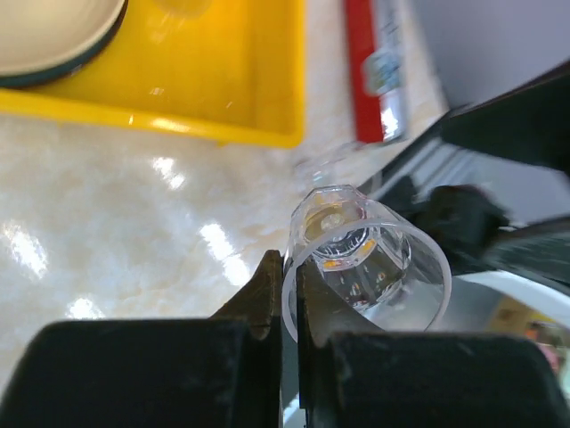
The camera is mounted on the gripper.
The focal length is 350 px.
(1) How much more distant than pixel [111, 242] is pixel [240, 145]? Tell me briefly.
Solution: Behind pixel [111, 242], at a greater camera distance, sits pixel [240, 145], by 6.4 centimetres.
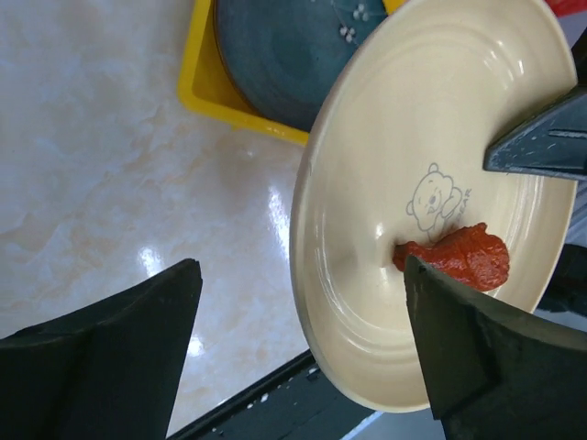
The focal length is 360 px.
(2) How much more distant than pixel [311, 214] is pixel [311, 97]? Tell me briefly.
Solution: Behind pixel [311, 214], at a greater camera distance, sits pixel [311, 97], by 26.6 centimetres.
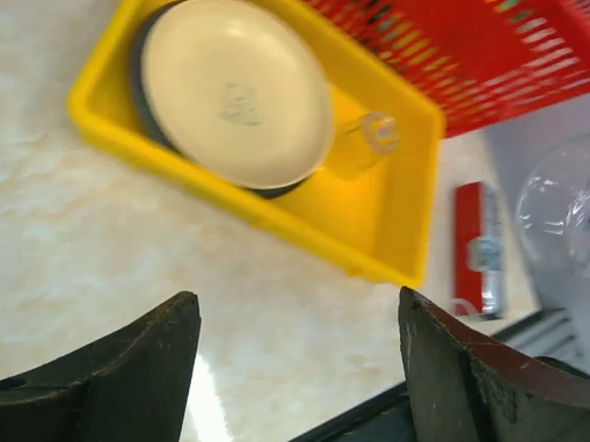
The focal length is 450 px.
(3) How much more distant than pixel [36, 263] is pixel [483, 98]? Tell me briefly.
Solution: Behind pixel [36, 263], at a greater camera distance, sits pixel [483, 98], by 22.5 centimetres.
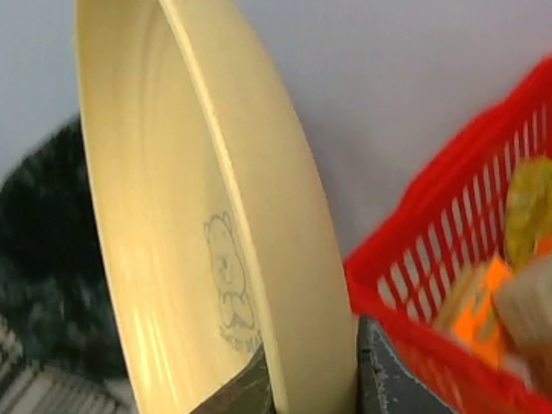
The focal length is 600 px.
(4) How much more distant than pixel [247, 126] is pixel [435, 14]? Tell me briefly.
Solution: Behind pixel [247, 126], at a greater camera distance, sits pixel [435, 14], by 41.0 centimetres.
